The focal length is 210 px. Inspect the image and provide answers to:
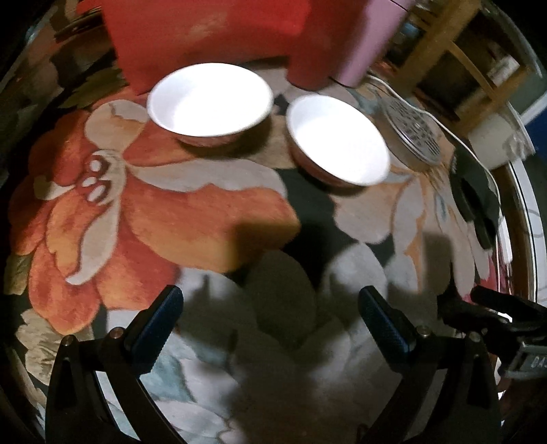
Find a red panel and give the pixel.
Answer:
(204, 30)

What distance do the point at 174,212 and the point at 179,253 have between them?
0.120 feet

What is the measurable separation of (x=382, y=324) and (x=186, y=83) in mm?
254

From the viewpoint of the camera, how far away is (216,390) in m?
0.133

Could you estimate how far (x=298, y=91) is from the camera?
0.835ft

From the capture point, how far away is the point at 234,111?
0.187 m

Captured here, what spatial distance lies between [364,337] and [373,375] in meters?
0.051

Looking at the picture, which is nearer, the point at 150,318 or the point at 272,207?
the point at 150,318

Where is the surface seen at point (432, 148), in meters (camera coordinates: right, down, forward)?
(0.252, -0.125, 0.244)

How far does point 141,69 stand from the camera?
0.162 metres

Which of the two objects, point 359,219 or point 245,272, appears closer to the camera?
point 245,272

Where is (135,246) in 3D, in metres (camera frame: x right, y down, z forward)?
(-0.117, 0.016, 0.152)

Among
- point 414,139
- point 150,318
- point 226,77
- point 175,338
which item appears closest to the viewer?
point 150,318

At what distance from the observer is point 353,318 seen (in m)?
0.178

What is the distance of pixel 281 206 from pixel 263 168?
0.043 metres

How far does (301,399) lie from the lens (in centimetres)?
14.4

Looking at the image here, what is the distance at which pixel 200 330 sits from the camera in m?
0.147

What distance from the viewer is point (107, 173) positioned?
0.529 ft
